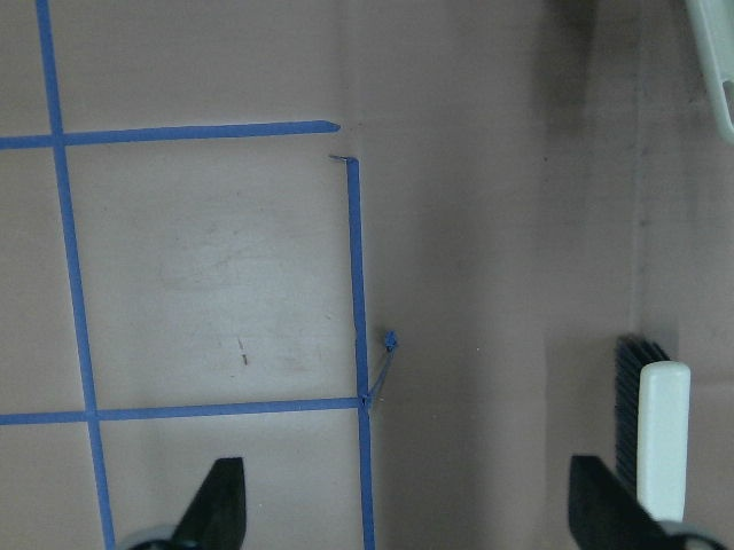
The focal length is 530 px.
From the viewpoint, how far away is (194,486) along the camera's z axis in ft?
1.583

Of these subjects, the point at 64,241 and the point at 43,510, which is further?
the point at 43,510

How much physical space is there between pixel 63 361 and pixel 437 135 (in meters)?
0.377

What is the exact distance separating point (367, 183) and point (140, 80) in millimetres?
202

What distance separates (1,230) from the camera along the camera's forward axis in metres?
0.447

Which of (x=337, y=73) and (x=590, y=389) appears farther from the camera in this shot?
(x=590, y=389)

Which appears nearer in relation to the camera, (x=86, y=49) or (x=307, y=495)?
(x=86, y=49)

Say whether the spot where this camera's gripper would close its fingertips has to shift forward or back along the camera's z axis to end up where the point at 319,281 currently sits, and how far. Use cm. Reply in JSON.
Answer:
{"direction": "forward", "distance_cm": 29.8}

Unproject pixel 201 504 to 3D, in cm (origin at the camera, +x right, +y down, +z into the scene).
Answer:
(-3.8, 5.1, 11.9)

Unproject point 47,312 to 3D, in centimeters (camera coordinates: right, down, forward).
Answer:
(-27.8, 3.0, 45.8)

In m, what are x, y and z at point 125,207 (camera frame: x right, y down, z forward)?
(-0.205, -0.058, 0.446)

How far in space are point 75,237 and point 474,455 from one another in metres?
0.397

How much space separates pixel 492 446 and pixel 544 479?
59mm

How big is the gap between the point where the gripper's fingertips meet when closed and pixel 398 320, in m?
0.304

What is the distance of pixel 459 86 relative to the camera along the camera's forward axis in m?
0.436

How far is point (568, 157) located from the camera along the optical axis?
1.462 feet

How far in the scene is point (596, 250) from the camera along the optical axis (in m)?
0.457

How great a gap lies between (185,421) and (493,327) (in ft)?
0.937

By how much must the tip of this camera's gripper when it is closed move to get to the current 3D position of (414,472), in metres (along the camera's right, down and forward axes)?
(0.028, 0.121, 0.324)

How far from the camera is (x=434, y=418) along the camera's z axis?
477 mm

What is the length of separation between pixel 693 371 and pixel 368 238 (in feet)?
1.030

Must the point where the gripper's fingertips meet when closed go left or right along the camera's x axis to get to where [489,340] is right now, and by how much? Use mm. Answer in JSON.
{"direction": "right", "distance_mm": 92}

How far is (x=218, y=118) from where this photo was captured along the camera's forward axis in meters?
0.437

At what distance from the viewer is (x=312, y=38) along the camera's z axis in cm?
42.9

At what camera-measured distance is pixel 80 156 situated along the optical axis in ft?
1.442
